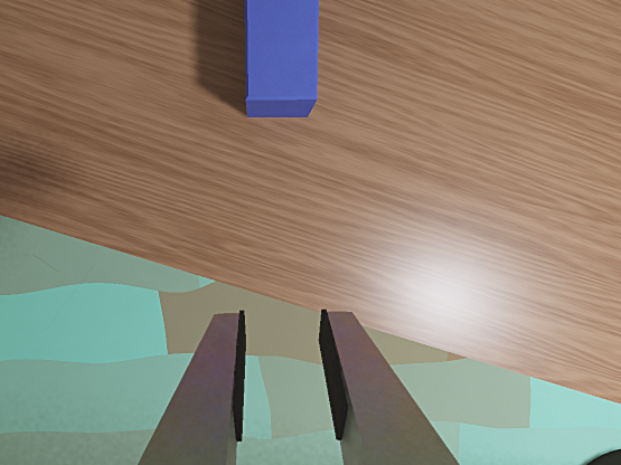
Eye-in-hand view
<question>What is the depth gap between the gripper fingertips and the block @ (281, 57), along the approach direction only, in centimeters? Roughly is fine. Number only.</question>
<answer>13</answer>
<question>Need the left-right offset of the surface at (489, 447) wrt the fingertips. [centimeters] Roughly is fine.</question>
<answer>right 14</answer>
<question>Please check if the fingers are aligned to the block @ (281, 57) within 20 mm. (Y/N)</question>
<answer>N.</answer>
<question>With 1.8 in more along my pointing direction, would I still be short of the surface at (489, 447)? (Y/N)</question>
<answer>Y.</answer>
